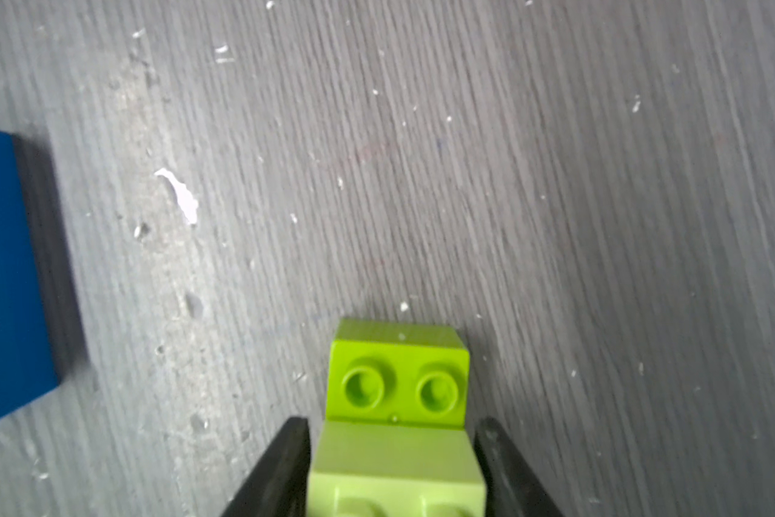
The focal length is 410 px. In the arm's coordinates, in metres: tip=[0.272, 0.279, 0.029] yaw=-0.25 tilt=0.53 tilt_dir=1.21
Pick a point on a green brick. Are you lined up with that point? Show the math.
Green brick: at (396, 493)
Where the gripper would land: (409, 436)
Gap right in the image ≈ -0.003 m
Gap up in the image ≈ 0.001 m
Image right, in the arm's axes = (cos(yaw), sin(yaw)) = (cos(-0.25), sin(-0.25)) = (0.969, -0.247)
Image up, in the arm's axes = (-sin(yaw), cos(yaw)) = (0.247, 0.969)
Move = gap right × image right + gap up × image up = -0.003 × (0.969, -0.247) + 0.001 × (0.247, 0.969) = (-0.003, 0.002) m
Goal = tip + move = (0.272, 0.279) + (-0.003, 0.002) = (0.269, 0.281) m
Distance to move = √((-0.003)² + 0.002²) = 0.004 m
Lined up (within 0.02 m)? 0.004 < 0.02, so yes
